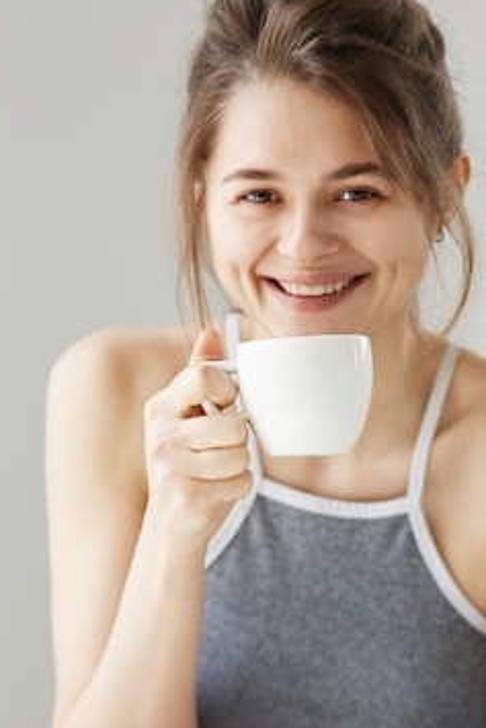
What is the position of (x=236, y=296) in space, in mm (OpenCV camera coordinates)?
(-5, -61, 1406)

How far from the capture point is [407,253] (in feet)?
4.45

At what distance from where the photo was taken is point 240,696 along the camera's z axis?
1447mm

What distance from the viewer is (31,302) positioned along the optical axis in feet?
9.68

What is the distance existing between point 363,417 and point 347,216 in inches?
9.7

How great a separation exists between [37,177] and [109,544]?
1595mm

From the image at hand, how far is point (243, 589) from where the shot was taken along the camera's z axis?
1455 mm

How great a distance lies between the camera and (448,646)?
4.72 ft

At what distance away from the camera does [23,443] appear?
2.95 meters

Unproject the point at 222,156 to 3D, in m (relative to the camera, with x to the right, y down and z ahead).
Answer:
(-0.02, -0.18, 1.37)

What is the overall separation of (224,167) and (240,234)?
0.22 ft

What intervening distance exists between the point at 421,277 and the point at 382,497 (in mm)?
223

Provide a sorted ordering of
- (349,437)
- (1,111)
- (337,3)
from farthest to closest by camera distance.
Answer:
(1,111)
(337,3)
(349,437)

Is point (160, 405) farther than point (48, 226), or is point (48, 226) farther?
point (48, 226)

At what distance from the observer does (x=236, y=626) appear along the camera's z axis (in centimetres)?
145

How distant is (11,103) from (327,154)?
169 centimetres

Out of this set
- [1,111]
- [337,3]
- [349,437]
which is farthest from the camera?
[1,111]

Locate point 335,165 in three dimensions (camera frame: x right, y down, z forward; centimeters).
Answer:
(8, -17, 132)

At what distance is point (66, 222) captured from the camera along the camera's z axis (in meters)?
3.01

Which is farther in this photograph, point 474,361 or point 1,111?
point 1,111

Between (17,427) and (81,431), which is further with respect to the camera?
(17,427)

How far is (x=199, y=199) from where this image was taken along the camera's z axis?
57.2 inches

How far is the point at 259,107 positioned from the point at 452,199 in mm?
209
